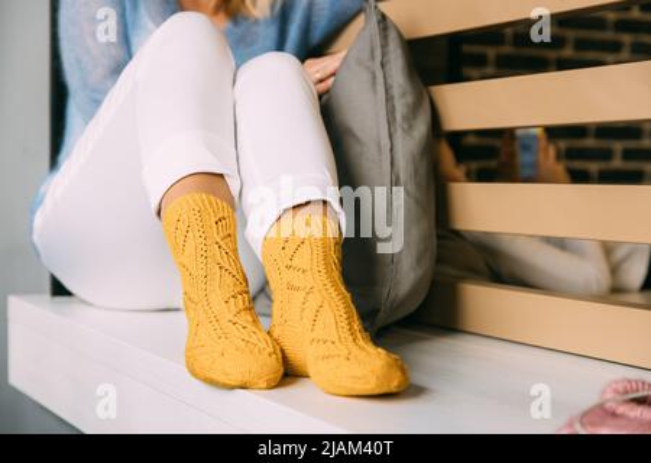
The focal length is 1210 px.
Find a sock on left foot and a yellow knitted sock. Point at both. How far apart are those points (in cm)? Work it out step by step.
Sock on left foot: at (323, 314), depth ≈ 141.0 cm
Yellow knitted sock: at (219, 298), depth ≈ 143.6 cm
Offset in the image plane ≈ 12.4 cm
Depth offset = 143.6 - 141.0 = 2.6 cm
Straight-line distance = √(offset in the image plane² + depth offset²) = √(12.4² + 2.6²) = 12.7 cm
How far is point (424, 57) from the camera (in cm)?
208.2
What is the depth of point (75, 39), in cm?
207.1
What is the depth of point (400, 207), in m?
1.663
